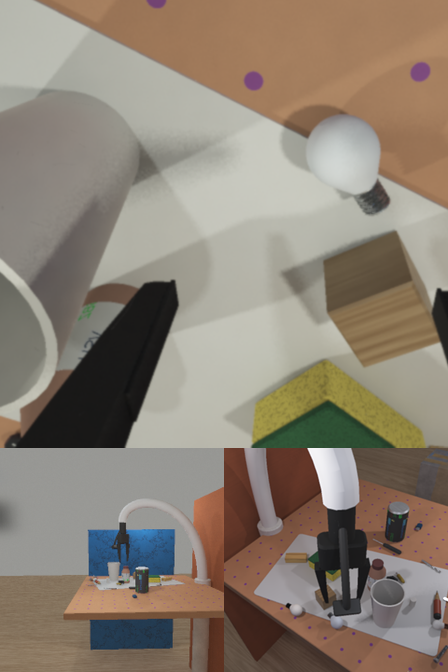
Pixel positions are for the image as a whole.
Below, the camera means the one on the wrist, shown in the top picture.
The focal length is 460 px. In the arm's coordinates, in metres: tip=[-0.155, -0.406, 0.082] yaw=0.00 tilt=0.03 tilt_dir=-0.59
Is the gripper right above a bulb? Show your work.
Bulb: at (348, 160)
Spot straight below the gripper: (301, 127)
Offset right in the picture ≈ 0.018 m
Offset up in the picture ≈ -0.001 m
Picture right, in the arm's axes = (cos(yaw), sin(yaw)) = (cos(0.00), sin(0.00)) = (1.000, 0.000)
Picture up, in the arm's axes = (-sin(yaw), cos(yaw)) = (0.000, 1.000)
Move = offset right × picture right + offset up × picture up = 0.018 × (1.000, 0.000) + (-0.001) × (0.000, 1.000) = (0.018, -0.001) m
New position = tip + move = (-0.155, -0.406) + (0.018, -0.001) = (-0.137, -0.407) m
Length of the move = √(0.018² + (-0.001)²) = 0.018 m
Lined up (within 0.02 m)? 0.018 < 0.02, so yes
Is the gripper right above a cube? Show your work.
Cube: at (379, 301)
Spot straight below the gripper: (301, 127)
Offset right in the picture ≈ 0.034 m
Offset up in the picture ≈ -0.065 m
Picture right, in the arm's axes = (cos(yaw), sin(yaw)) = (cos(0.00), sin(0.00)) = (1.000, 0.000)
Picture up, in the arm's axes = (-sin(yaw), cos(yaw)) = (0.000, 1.000)
Move = offset right × picture right + offset up × picture up = 0.034 × (1.000, 0.000) + (-0.065) × (0.000, 1.000) = (0.034, -0.065) m
New position = tip + move = (-0.155, -0.406) + (0.034, -0.065) = (-0.121, -0.471) m
Length of the move = √(0.034² + (-0.065)²) = 0.073 m
Lined up (within 0.02 m)? 0.073 ≥ 0.02, so no
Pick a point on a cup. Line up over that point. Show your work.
Cup: at (37, 233)
Spot straight below the gripper: (301, 127)
Offset right in the picture ≈ -0.072 m
Offset up in the picture ≈ 0.008 m, after correcting for the viewing angle (in raw pixels, the point is below the landing spot)
Picture right, in the arm's axes = (cos(yaw), sin(yaw)) = (cos(0.00), sin(0.00)) = (1.000, 0.000)
Picture up, in the arm's axes = (-sin(yaw), cos(yaw)) = (0.000, 1.000)
Move = offset right × picture right + offset up × picture up = -0.072 × (1.000, 0.000) + 0.008 × (0.000, 1.000) = (-0.072, 0.008) m
New position = tip + move = (-0.155, -0.406) + (-0.072, 0.008) = (-0.227, -0.398) m
Length of the move = √((-0.072)² + 0.008²) = 0.072 m
Lined up before the move (within 0.02 m)? 0.072 ≥ 0.02, so no
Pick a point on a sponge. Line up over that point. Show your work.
Sponge: at (329, 414)
Spot straight below the gripper: (301, 127)
Offset right in the picture ≈ 0.017 m
Offset up in the picture ≈ -0.156 m
Picture right, in the arm's axes = (cos(yaw), sin(yaw)) = (cos(0.00), sin(0.00)) = (1.000, 0.000)
Picture up, in the arm's axes = (-sin(yaw), cos(yaw)) = (0.000, 1.000)
Move = offset right × picture right + offset up × picture up = 0.017 × (1.000, 0.000) + (-0.156) × (0.000, 1.000) = (0.017, -0.156) m
New position = tip + move = (-0.155, -0.406) + (0.017, -0.156) = (-0.138, -0.562) m
Length of the move = √(0.017² + (-0.156)²) = 0.157 m
Lined up before the move (within 0.02 m)? 0.157 ≥ 0.02, so no
